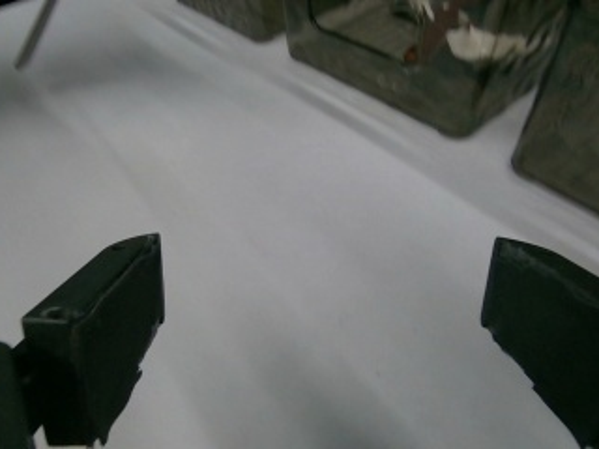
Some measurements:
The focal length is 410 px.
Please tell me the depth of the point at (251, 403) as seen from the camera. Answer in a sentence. It's 14.5 cm away.
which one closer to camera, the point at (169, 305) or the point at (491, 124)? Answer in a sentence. That would be the point at (169, 305).
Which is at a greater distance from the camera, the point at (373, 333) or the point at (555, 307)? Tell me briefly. The point at (373, 333), by depth.
